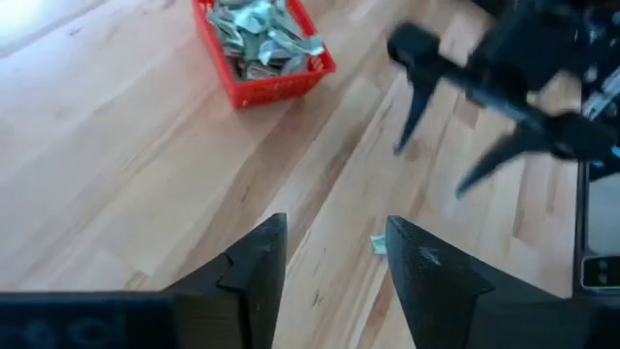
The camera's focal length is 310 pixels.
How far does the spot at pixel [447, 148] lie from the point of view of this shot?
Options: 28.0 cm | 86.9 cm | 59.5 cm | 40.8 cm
40.8 cm
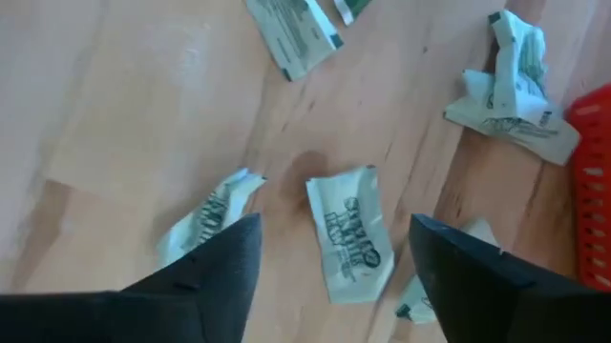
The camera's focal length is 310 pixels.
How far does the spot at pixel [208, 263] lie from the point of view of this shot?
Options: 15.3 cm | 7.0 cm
7.0 cm
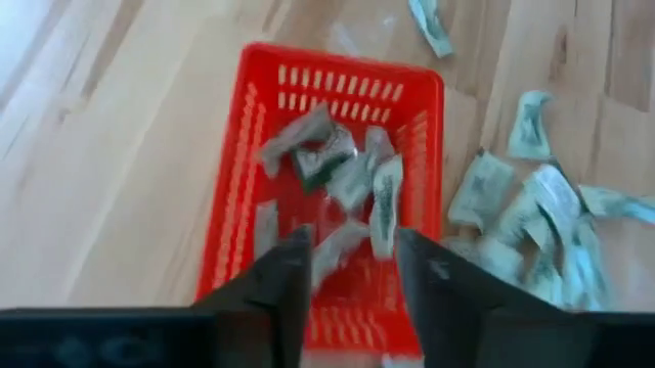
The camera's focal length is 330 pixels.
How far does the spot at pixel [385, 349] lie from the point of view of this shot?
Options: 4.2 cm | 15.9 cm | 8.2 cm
15.9 cm
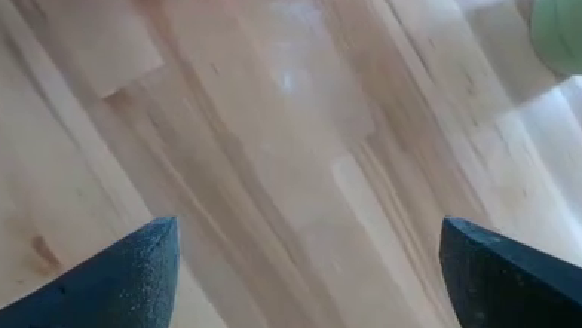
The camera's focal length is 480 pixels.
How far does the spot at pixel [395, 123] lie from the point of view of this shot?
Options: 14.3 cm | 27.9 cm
27.9 cm
